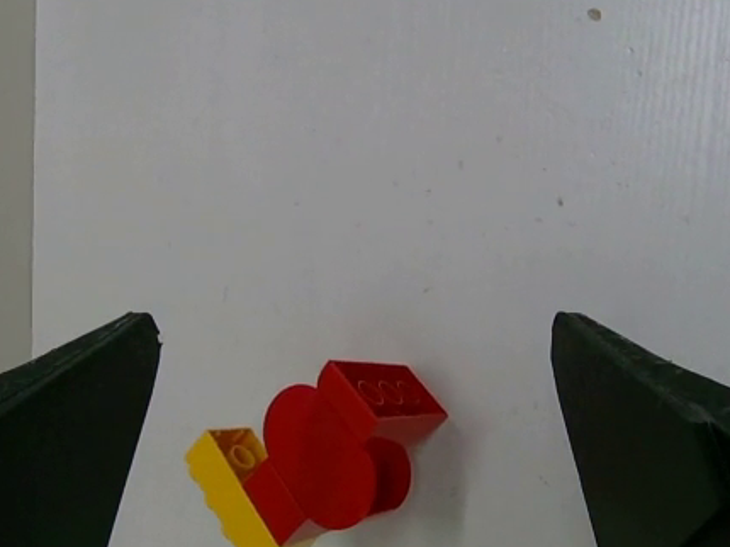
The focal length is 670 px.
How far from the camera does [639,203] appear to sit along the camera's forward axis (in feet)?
0.767

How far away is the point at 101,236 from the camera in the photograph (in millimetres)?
491

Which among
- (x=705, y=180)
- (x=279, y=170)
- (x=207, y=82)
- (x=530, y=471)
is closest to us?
(x=705, y=180)

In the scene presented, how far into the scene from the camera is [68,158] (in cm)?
51.9

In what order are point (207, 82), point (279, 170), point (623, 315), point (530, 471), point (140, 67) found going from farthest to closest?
point (140, 67) → point (207, 82) → point (279, 170) → point (530, 471) → point (623, 315)

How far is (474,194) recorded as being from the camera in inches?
10.98

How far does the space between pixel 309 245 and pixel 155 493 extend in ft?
0.747

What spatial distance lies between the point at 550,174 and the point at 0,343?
1.607 feet

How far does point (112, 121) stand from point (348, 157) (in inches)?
9.19

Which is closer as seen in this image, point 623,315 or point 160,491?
point 623,315

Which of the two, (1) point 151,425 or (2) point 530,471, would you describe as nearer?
(2) point 530,471

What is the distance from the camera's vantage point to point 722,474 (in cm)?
7.7

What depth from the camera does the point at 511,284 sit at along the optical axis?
10.60 inches

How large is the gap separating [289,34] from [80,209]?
0.252 meters

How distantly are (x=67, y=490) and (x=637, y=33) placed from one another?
0.225m

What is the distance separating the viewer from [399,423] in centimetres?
26.1

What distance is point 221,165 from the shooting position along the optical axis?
392 millimetres

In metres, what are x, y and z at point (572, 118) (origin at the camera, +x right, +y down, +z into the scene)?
(0.079, -0.059, 0.249)

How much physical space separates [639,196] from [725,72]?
48 mm

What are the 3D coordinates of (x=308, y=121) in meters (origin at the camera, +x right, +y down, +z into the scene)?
(-0.029, -0.079, 0.342)

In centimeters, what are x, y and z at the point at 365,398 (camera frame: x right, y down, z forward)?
(0.0, 4.7, 25.4)

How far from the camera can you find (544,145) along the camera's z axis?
10.12 inches

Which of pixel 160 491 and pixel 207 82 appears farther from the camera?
pixel 160 491
